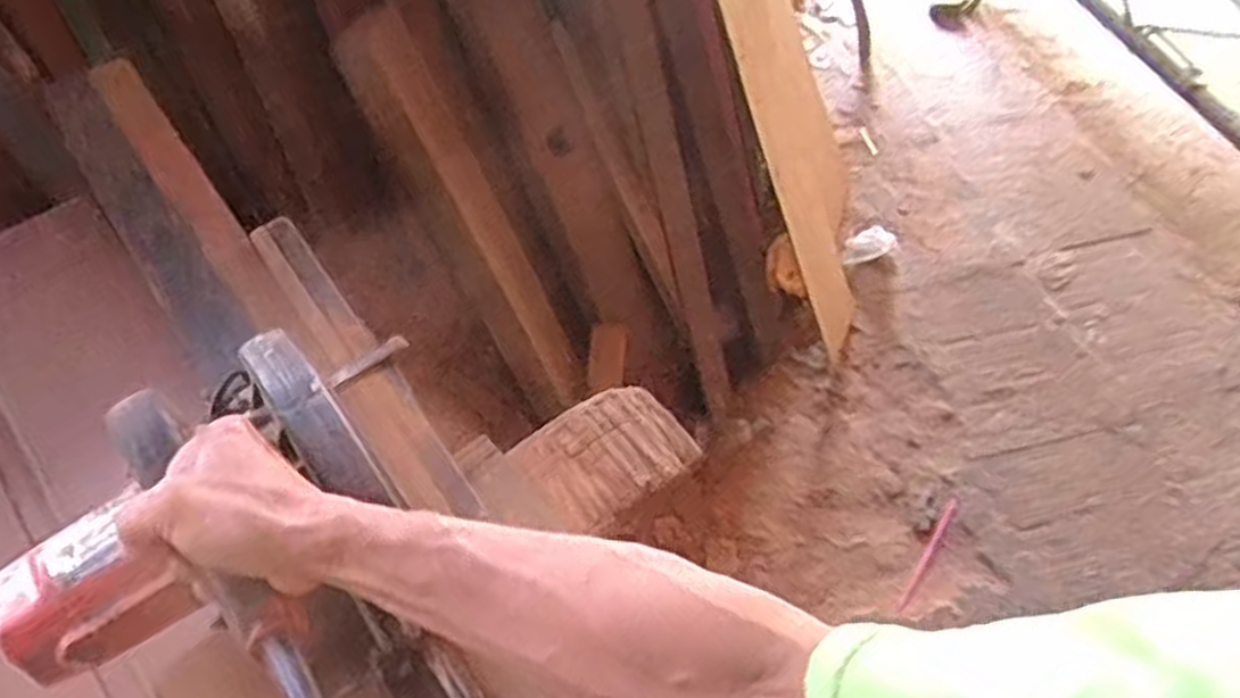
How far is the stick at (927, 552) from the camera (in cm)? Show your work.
Endpoints: (955, 498), (901, 613)
Physical span ≈ 21.3 cm
Span in the image = √((955 - 901)² + (613 - 498)²) = 127 px
Focal length ≈ 900 px
Distance from the camera = focal length · physical span / span in the image = 900 · 21.3 / 127 = 150.9 cm
